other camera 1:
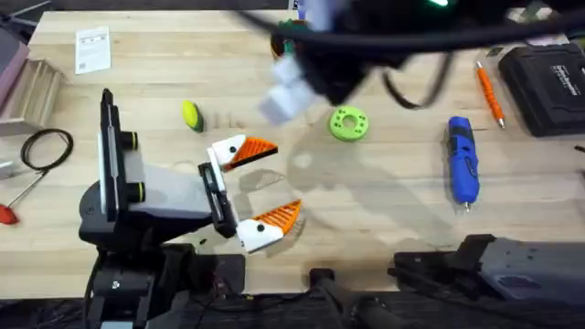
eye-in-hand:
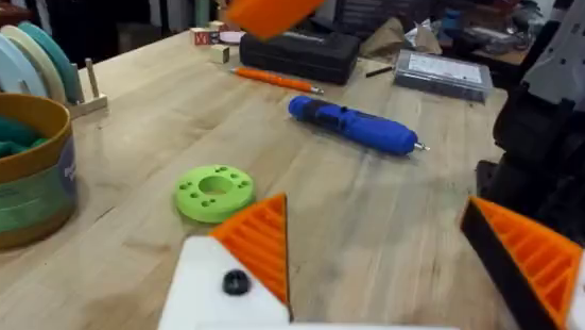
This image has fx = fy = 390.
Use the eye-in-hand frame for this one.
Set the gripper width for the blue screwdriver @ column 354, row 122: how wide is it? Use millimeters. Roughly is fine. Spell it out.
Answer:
forty-seven millimetres
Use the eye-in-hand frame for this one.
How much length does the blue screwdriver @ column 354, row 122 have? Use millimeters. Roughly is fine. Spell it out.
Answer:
two hundred seventeen millimetres
